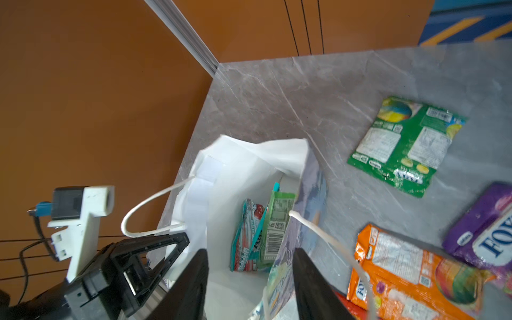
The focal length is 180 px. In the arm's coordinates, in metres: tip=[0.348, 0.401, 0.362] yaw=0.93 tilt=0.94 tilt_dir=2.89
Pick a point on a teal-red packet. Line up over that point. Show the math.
Teal-red packet: at (247, 235)
Going straight down, the gripper lands at: (322, 238)
Gap right in the picture ≈ -0.121 m
Gap up in the picture ≈ 0.006 m
Picture right, in the arm's axes = (cos(yaw), sin(yaw)) = (cos(0.93), sin(0.93)) = (0.598, 0.802)
Picture up, in the arm's axes = (-sin(yaw), cos(yaw)) = (-0.802, 0.598)
Move = gap right · picture right + gap up · picture up = -0.121 · (0.598, 0.802) + 0.006 · (-0.802, 0.598) = (-0.077, -0.093) m
Target = tip + move = (0.348, 0.401) + (-0.077, -0.093) = (0.271, 0.308) m
Distance to move = √((-0.077)² + (-0.093)²) = 0.121 m
Lined up before the move (within 0.02 m)? 0.121 ≥ 0.02, so no
